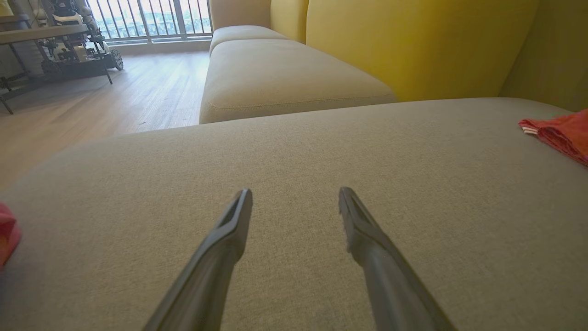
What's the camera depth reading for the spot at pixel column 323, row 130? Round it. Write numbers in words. Thirty-four centimetres.
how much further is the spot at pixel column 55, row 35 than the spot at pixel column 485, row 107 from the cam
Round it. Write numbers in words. One hundred nine centimetres.
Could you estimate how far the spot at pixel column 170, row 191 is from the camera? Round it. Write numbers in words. Twenty-three centimetres.
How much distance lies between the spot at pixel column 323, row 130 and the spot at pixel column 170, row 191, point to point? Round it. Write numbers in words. Twenty-two centimetres.
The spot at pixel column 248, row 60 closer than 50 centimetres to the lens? No.
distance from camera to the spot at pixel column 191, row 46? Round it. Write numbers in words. Two hundred ninety-one centimetres.
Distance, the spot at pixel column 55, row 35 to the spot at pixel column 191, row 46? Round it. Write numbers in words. One hundred fifty-eight centimetres.
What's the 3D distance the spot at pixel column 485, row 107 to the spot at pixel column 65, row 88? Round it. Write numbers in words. Two hundred sixty-six centimetres.
